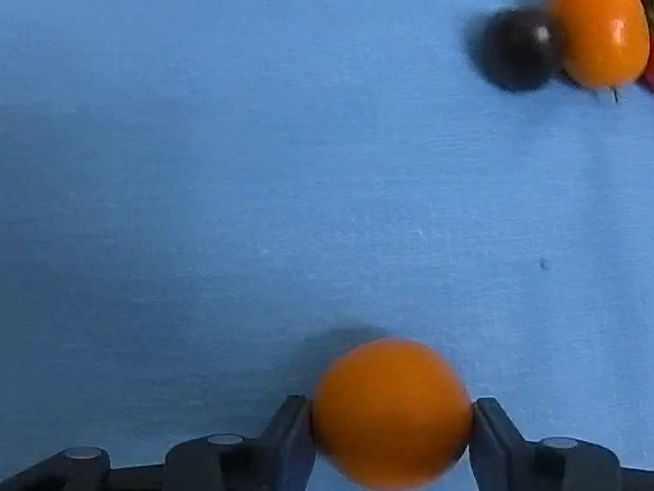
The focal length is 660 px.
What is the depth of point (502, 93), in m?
0.20
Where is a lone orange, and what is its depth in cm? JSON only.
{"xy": [391, 413], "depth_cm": 13.2}
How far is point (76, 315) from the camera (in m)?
0.16
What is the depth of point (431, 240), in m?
0.18
